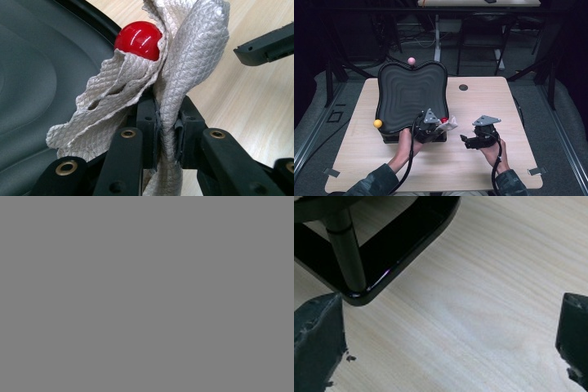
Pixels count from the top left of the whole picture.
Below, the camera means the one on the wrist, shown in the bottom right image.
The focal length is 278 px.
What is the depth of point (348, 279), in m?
0.20
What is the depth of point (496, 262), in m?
0.25
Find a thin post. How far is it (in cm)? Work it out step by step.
Position in the image: (348, 259)
Edge pixels: (335, 255), (358, 249)
Size in the image = sqrt((358 - 335)^2 + (255 - 249)^2) = 24 px
Physical size: about 1.5 cm
Depth = focal length * physical size / size in the image = 278 * 1.5 / 24 = 17.4 cm
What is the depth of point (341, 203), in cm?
14.1
